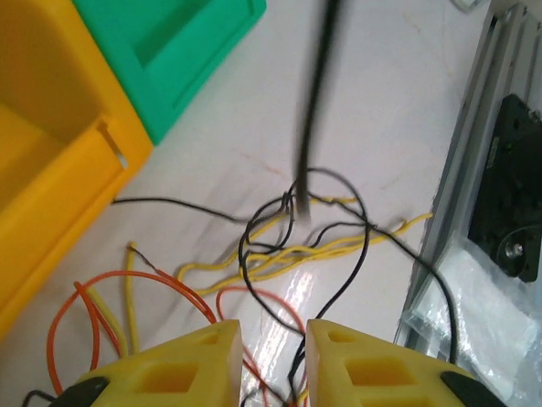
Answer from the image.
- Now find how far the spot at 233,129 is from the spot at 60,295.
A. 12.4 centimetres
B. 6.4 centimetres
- A.
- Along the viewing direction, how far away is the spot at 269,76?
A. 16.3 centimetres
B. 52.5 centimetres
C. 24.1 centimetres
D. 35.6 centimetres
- C.
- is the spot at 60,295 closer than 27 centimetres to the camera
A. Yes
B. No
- A.
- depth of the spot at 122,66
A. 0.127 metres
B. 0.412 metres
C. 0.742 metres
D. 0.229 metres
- A.
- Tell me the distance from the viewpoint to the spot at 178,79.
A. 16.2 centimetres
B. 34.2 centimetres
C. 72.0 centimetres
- A.
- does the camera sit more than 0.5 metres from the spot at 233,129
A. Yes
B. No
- B.
